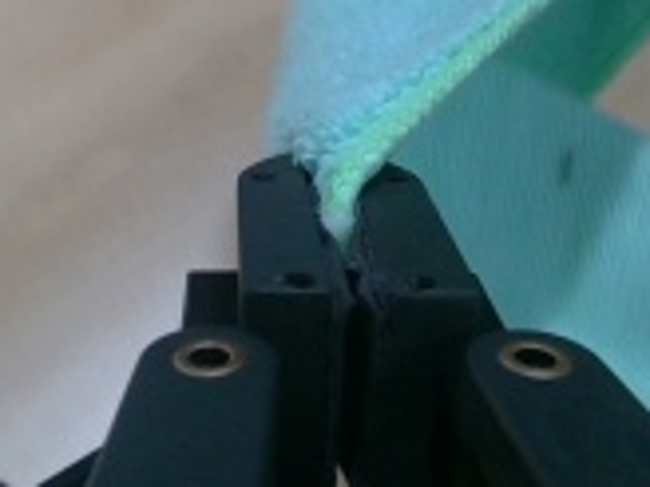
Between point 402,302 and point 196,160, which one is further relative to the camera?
point 196,160

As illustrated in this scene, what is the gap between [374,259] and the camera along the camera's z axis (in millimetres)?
92

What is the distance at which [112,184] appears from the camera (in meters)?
0.279

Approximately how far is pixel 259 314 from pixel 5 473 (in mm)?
163

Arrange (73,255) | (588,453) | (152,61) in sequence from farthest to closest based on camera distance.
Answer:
(152,61) > (73,255) > (588,453)

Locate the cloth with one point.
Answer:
[533,21]

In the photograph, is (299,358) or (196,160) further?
(196,160)

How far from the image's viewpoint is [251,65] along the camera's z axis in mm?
324

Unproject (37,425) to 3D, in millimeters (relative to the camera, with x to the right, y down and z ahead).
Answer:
(-78, 49, 227)

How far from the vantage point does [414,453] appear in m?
0.088

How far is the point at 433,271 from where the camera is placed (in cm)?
8.9

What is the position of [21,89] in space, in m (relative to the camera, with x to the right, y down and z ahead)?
(-0.106, -0.054, 0.294)

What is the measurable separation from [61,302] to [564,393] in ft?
0.661

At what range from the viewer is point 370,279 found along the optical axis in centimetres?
8.9

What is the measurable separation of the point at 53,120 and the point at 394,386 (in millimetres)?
234

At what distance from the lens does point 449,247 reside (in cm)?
9.4

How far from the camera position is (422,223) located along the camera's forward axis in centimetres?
10.0

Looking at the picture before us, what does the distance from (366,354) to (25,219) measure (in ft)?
0.666
